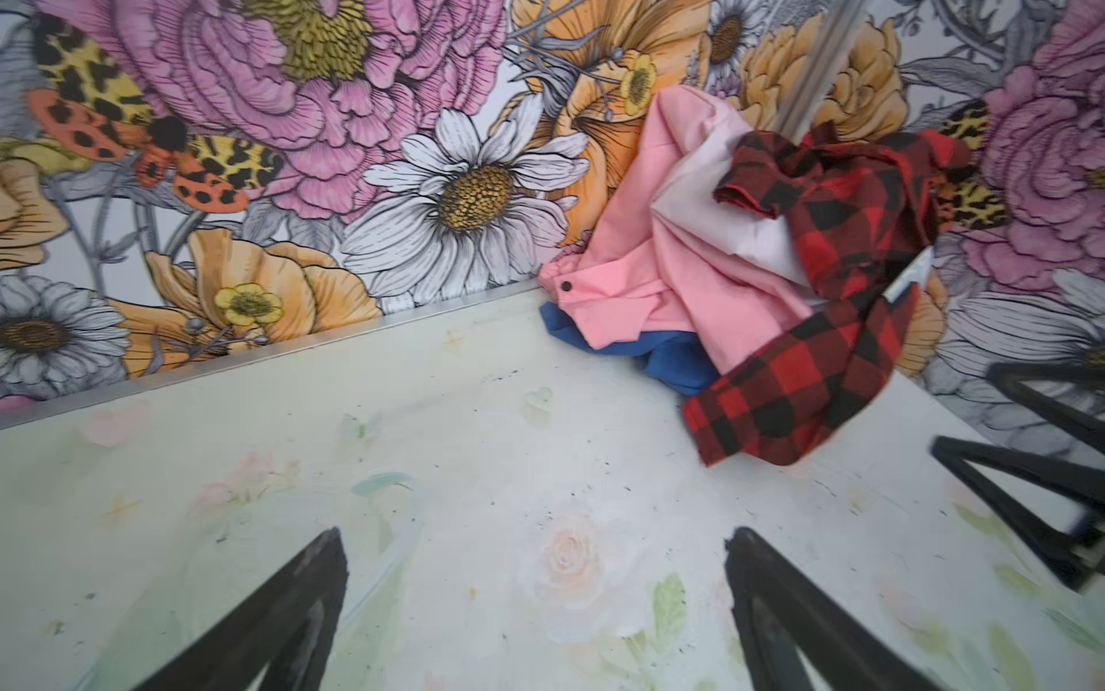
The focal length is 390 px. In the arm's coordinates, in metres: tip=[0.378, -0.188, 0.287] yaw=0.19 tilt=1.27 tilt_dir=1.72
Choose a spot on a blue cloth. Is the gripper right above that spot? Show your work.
Blue cloth: pixel (673, 356)
Going straight down, the gripper lands: below the picture
Offset right in the picture ≈ 0.200 m
Offset up in the picture ≈ 0.288 m
Picture right, in the arm's axes = (cos(yaw), sin(yaw)) = (cos(0.19), sin(0.19)) = (0.982, 0.189)
Picture up, in the arm's axes = (-sin(yaw), cos(yaw)) = (-0.189, 0.982)
Move = offset right · picture right + offset up · picture up = 0.200 · (0.982, 0.189) + 0.288 · (-0.189, 0.982) = (0.142, 0.321) m
New position = tip + move = (0.378, -0.188) + (0.142, 0.321) = (0.520, 0.133) m
Length of the move = √(0.142² + 0.321²) = 0.351 m
Lined up (within 0.02 m)? 0.351 ≥ 0.02, so no
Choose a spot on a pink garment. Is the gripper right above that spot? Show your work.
Pink garment: pixel (650, 279)
Going straight down, the gripper lands: below the picture
Offset right in the picture ≈ 0.171 m
Offset up in the picture ≈ 0.364 m
Picture right, in the arm's axes = (cos(yaw), sin(yaw)) = (cos(0.19), sin(0.19)) = (0.982, 0.189)
Picture up, in the arm's axes = (-sin(yaw), cos(yaw)) = (-0.189, 0.982)
Move = offset right · picture right + offset up · picture up = 0.171 · (0.982, 0.189) + 0.364 · (-0.189, 0.982) = (0.099, 0.390) m
New position = tip + move = (0.378, -0.188) + (0.099, 0.390) = (0.477, 0.202) m
Length of the move = √(0.099² + 0.390²) = 0.402 m
Lined up (within 0.02 m)? 0.402 ≥ 0.02, so no
